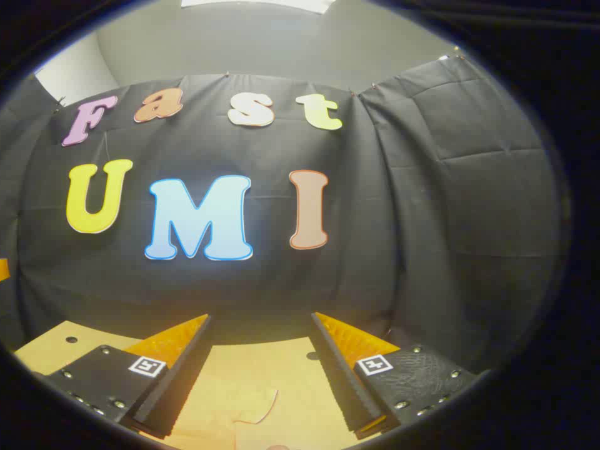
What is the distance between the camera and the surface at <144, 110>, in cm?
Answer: 71.0 cm
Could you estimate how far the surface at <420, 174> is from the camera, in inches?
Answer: 30.4 in
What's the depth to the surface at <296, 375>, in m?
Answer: 0.421 m
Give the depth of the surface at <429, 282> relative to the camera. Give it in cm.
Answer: 59.2 cm
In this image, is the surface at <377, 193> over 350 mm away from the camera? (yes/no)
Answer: yes
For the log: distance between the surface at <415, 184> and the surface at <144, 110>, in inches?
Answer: 59.3 in
